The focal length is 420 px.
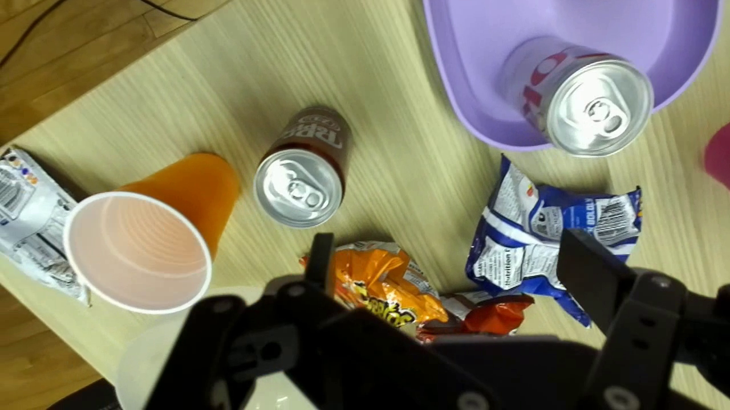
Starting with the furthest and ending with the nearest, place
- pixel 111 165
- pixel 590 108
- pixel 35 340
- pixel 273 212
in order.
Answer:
pixel 35 340 > pixel 111 165 > pixel 273 212 > pixel 590 108

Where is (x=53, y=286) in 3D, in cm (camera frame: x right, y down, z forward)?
(-29.7, 8.1, 39.1)

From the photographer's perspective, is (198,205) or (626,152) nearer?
(198,205)

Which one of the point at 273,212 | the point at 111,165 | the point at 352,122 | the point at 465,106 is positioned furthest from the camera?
the point at 111,165

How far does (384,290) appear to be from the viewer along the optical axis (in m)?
0.35

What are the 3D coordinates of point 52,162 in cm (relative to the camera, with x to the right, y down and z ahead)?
(-27.9, -3.4, 36.7)

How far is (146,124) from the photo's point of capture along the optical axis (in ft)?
1.15

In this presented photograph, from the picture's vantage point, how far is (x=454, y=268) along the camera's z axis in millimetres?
402

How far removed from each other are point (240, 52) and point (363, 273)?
0.651ft

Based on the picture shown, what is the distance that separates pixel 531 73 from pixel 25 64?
128.1cm

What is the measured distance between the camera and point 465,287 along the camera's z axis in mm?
411

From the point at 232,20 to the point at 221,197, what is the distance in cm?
13.3

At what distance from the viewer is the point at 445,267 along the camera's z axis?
0.40 meters

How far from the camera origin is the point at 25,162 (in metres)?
0.35

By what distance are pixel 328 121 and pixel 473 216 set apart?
0.528 ft

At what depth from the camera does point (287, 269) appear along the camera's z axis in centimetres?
41.0

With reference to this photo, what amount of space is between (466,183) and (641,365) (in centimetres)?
29.3

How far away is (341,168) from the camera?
260 mm

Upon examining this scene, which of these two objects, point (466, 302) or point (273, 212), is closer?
point (273, 212)

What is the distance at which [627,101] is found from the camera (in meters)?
0.22

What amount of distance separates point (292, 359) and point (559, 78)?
199 mm

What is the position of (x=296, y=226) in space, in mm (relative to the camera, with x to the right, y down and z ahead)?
(-46, 17, 267)

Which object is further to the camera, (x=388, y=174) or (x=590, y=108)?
(x=388, y=174)
